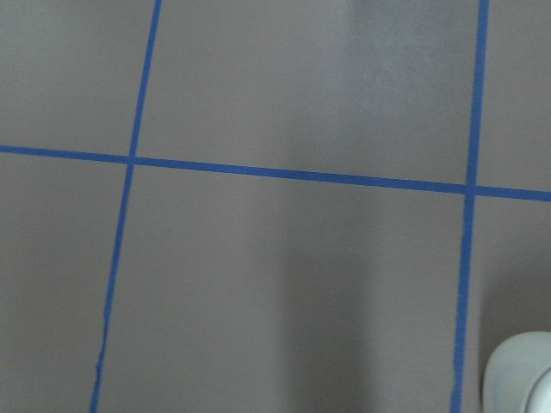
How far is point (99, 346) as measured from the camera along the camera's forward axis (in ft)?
1.57

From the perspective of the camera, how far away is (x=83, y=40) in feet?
1.74

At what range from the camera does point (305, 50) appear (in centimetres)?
47.4

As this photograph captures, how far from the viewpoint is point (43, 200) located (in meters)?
0.51

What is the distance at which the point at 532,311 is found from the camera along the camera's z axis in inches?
15.69

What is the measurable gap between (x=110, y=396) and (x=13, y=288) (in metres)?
0.19

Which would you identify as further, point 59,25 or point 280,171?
point 59,25

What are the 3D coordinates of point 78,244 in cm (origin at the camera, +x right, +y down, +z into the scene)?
(-24.7, 5.0, 49.8)

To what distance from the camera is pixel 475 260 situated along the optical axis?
0.41m

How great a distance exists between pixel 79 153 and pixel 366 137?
361 mm

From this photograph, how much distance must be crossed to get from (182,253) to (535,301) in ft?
1.25

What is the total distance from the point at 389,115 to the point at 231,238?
229 millimetres

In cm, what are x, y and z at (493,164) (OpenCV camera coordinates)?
(23.2, -4.3, 42.1)

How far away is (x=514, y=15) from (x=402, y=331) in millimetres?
367

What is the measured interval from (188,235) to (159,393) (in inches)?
7.28

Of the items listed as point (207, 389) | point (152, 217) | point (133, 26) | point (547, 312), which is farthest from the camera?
point (133, 26)

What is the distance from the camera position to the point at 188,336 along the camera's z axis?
45.9 cm

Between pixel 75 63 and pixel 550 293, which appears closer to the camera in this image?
pixel 550 293

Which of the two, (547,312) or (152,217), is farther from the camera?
(152,217)

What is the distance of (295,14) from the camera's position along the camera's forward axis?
1.579 ft

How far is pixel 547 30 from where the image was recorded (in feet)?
1.40

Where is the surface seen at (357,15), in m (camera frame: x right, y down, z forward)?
(0.096, -0.223, 0.467)

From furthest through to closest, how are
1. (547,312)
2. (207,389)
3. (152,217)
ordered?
(152,217) → (207,389) → (547,312)
